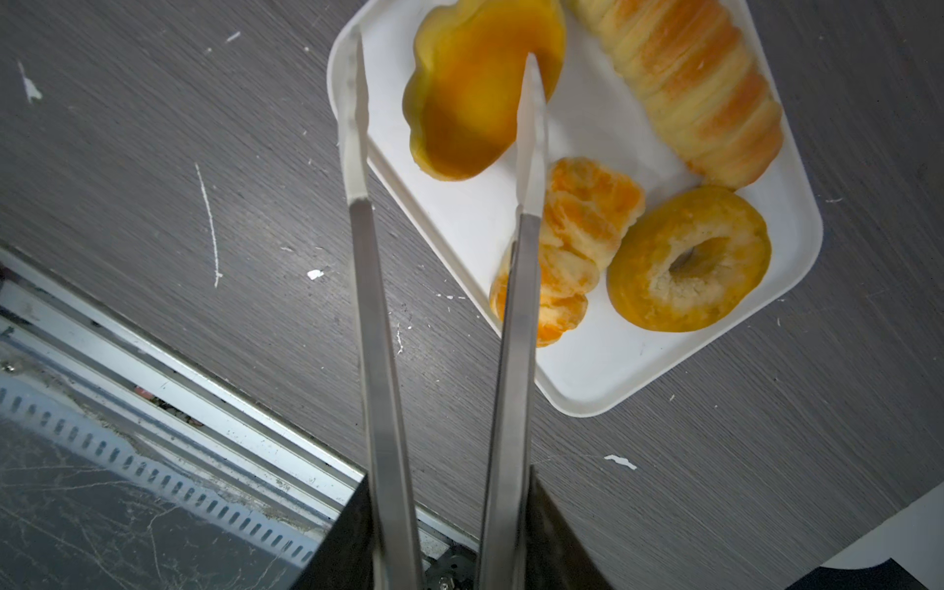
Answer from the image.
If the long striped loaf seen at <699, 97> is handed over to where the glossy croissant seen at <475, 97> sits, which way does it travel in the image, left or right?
left
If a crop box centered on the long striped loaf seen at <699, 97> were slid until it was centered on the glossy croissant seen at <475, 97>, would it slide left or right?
left
